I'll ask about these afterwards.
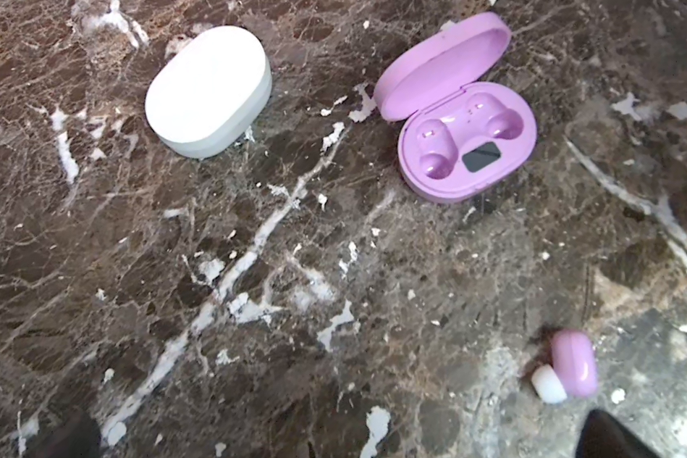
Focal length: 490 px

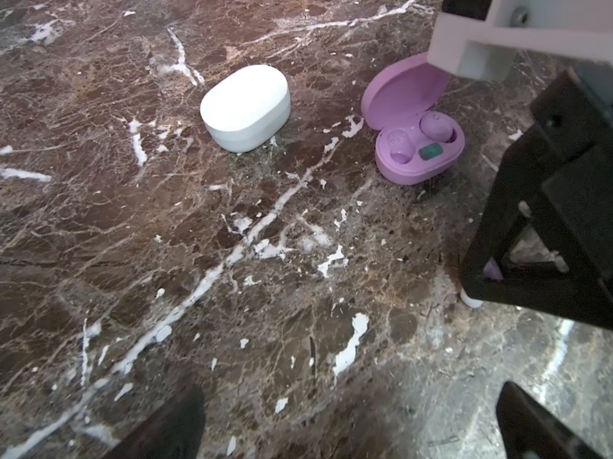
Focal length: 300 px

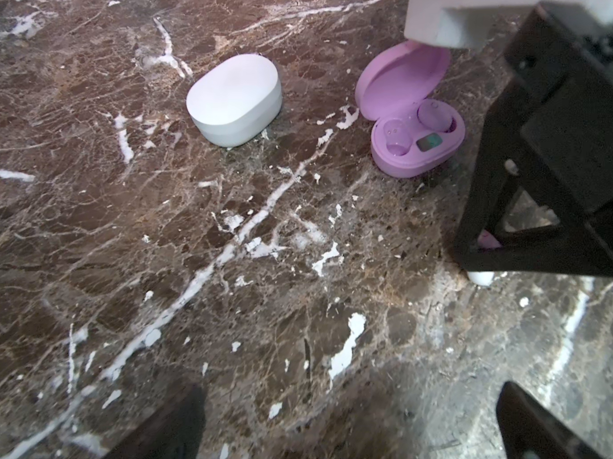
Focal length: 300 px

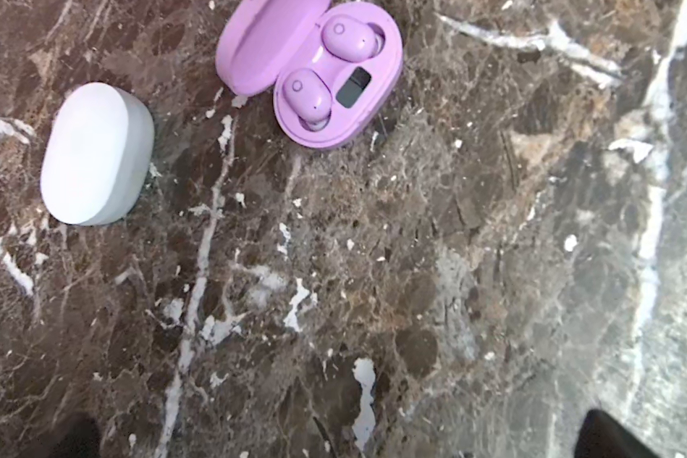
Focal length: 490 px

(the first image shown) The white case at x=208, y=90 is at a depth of 8.4 in.
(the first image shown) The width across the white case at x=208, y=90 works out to 2.3 in.
